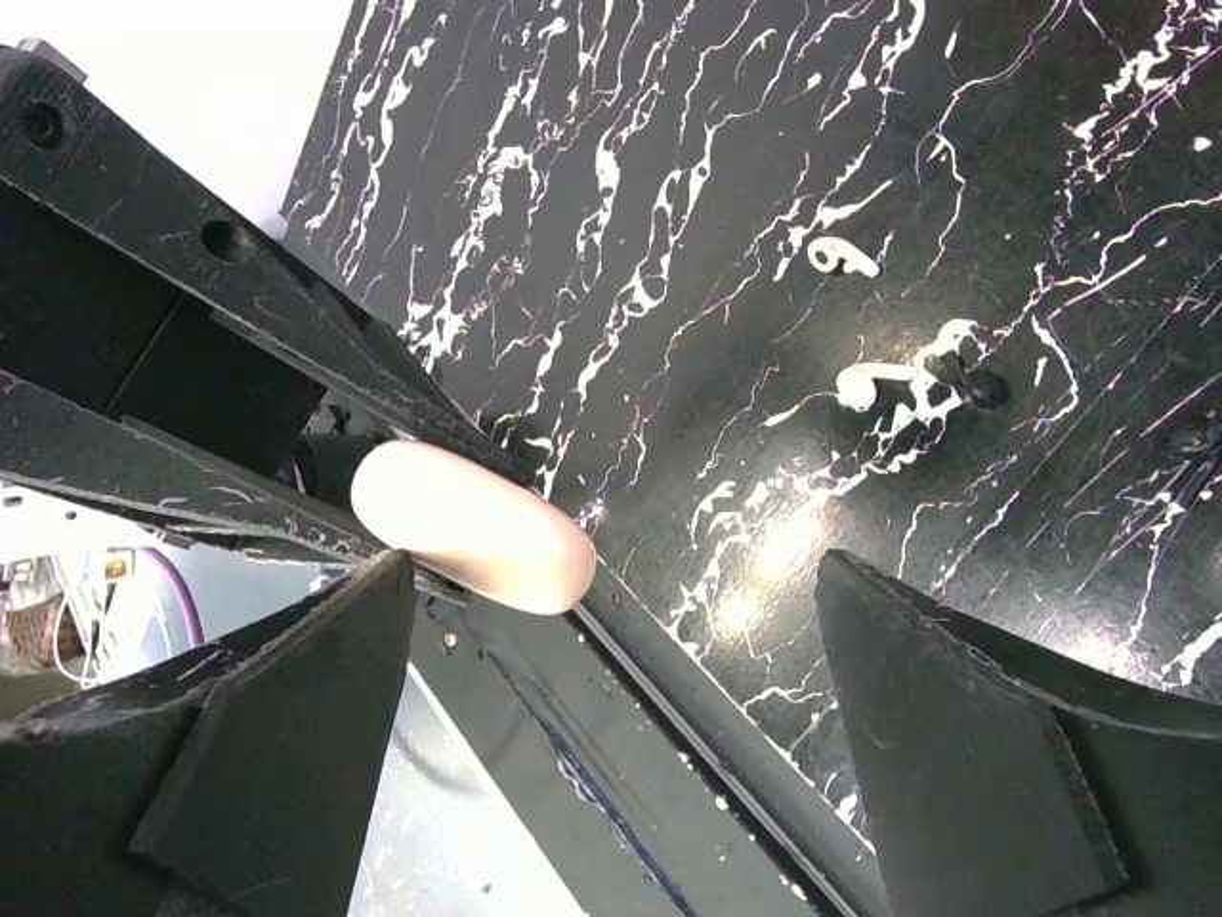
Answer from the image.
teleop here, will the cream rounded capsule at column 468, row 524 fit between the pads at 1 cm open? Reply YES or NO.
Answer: NO
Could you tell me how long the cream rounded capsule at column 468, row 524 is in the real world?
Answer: About 5.3 cm
